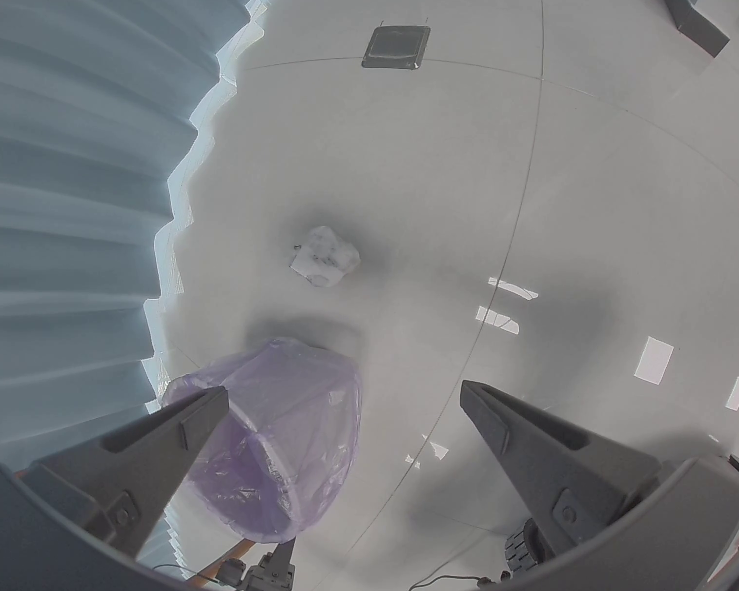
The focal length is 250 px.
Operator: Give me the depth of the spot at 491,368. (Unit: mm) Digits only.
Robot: 368
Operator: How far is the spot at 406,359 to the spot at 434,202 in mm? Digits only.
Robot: 253
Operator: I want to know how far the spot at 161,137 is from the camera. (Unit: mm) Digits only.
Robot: 413
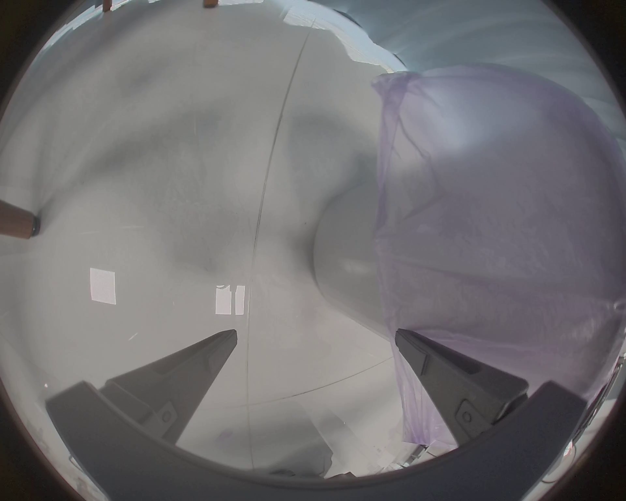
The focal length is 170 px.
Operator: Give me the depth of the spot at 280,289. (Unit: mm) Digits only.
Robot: 186
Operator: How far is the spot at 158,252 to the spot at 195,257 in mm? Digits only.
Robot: 36
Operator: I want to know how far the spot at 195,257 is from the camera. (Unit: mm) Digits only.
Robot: 140
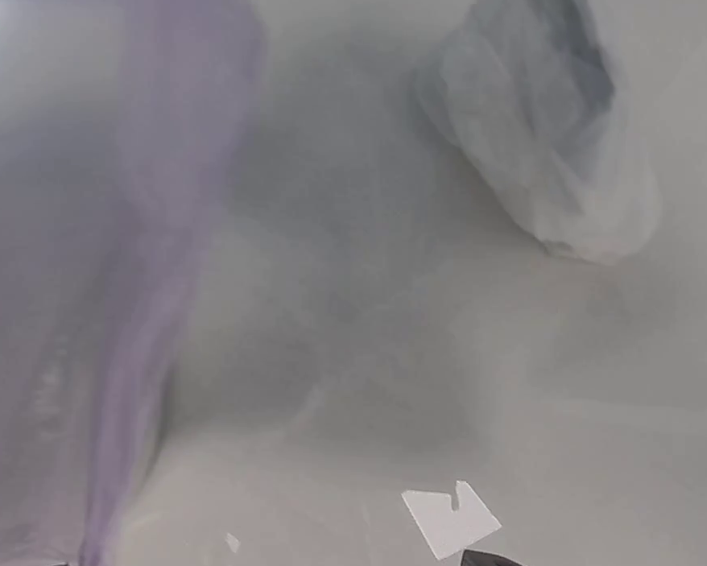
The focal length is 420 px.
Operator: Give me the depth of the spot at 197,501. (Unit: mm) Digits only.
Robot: 159
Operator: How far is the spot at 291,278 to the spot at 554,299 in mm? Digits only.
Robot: 110
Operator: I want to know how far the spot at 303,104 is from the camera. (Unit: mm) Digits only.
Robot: 201
